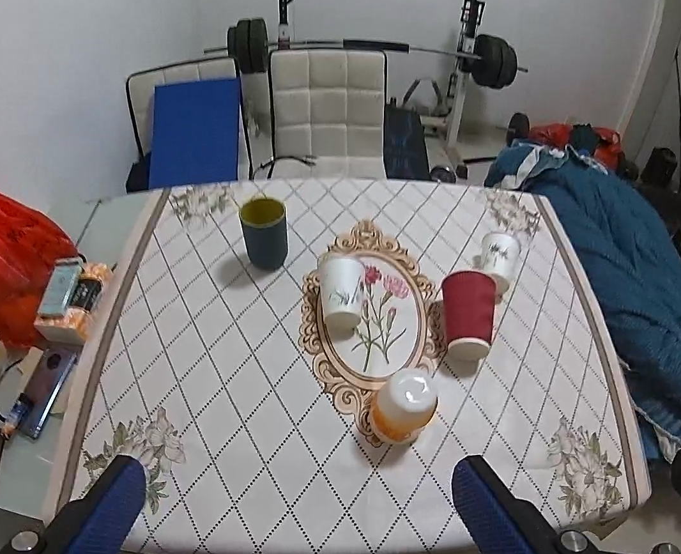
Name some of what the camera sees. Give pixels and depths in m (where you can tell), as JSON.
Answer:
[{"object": "barbell rack", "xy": [465, 55], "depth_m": 1.855}, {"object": "red ribbed cup", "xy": [468, 315], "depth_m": 0.528}, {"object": "blue quilt", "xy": [646, 295]}, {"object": "patterned tablecloth", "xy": [230, 397], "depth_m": 0.496}, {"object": "orange cup", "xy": [403, 407], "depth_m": 0.409}, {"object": "white paper cup", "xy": [340, 293], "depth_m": 0.549}]

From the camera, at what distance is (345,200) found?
2.559ft

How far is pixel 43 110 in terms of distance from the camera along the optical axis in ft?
2.31

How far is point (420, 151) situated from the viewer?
6.514 feet

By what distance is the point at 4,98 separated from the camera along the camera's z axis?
54.9 cm

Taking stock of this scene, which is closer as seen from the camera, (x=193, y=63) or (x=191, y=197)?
(x=191, y=197)

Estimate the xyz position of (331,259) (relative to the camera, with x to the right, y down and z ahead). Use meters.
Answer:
(-0.013, -0.026, 0.579)

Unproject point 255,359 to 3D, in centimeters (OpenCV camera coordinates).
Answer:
(-12.0, 11.6, 53.7)

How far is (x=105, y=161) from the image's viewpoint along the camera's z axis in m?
1.07

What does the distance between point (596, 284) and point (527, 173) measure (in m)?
0.67

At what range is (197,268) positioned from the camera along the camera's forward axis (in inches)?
25.56

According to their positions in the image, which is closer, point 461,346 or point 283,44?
point 461,346

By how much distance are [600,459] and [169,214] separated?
89.3cm

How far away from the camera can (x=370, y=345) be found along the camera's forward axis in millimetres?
562

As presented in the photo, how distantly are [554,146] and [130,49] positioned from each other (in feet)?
7.64

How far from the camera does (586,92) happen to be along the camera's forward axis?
2227mm

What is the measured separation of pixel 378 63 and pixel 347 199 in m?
0.74

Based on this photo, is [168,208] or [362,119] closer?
[168,208]
